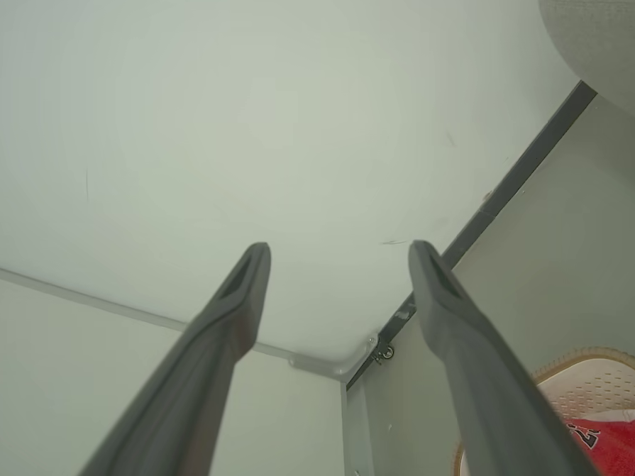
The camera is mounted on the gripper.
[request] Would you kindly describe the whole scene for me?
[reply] Two grey gripper fingers reach over a plain, pale surface bordered by a light metallic-looking strip and a dark strip that meet at a corner. Pale panels lie beyond the strips. At the lower right there is a light, perforated-looking item with a tan rim and something red with dark markings in it, and part of a rounded grey shape shows at the upper right.
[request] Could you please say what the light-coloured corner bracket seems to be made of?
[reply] It seems to be made of metal.
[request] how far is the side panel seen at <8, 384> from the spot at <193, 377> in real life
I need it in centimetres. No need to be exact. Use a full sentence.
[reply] As the crow flies, the spot at <193, 377> to the side panel seen at <8, 384> is 104 cm.
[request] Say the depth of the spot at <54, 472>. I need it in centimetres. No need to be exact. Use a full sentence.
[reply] From the viewpoint of this photo, the spot at <54, 472> is 69 cm away.
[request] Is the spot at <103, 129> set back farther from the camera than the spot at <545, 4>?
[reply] Yes
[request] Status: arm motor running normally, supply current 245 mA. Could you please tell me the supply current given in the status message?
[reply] The supply current is given as 245 mA.
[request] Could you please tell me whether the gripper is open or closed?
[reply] The gripper is open, with a clear gap between its two fingers.
